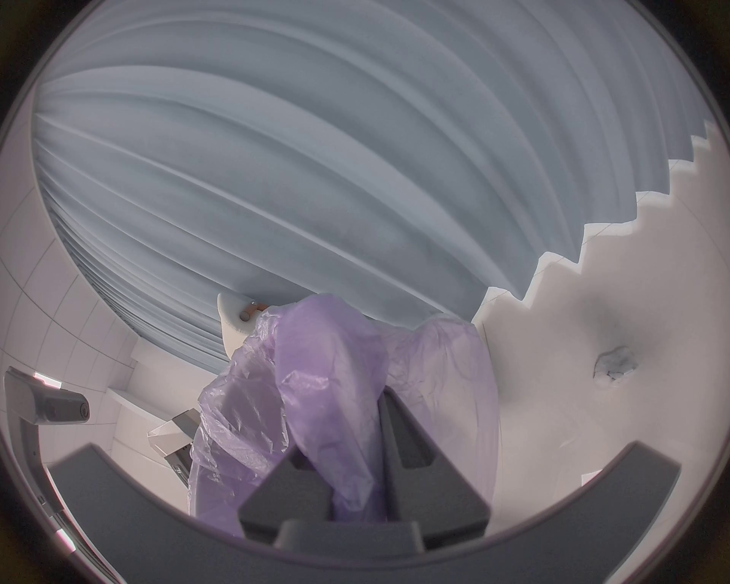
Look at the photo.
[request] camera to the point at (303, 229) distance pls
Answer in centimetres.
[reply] 40.5 centimetres
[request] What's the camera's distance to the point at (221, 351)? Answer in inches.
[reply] 49.9 inches
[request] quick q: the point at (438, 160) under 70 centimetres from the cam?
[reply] yes
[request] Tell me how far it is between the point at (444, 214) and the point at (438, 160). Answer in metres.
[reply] 0.101 metres
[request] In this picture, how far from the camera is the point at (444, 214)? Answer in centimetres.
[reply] 33.1 centimetres
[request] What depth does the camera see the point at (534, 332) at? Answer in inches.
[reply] 17.7 inches
